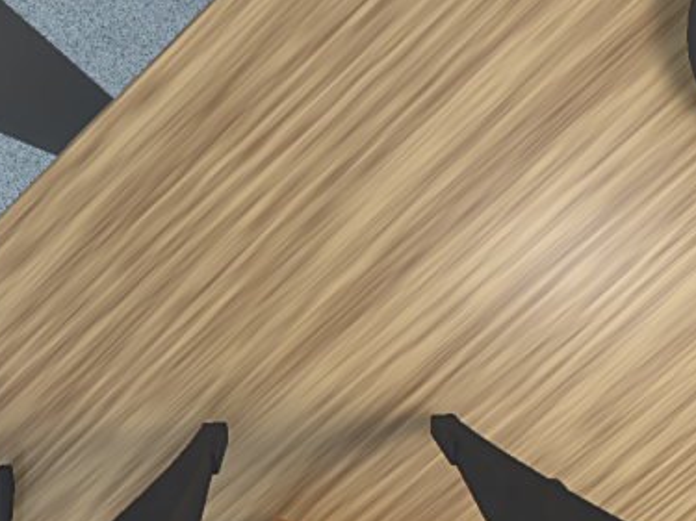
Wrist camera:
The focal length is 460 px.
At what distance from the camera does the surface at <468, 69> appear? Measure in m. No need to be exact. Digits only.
0.15
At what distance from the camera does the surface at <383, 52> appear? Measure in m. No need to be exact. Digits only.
0.15
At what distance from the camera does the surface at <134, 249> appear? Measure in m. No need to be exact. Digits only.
0.14
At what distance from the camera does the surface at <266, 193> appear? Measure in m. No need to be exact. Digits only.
0.14
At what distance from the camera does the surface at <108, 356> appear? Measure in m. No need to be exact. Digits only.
0.14
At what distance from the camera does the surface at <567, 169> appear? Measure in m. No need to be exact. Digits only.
0.16
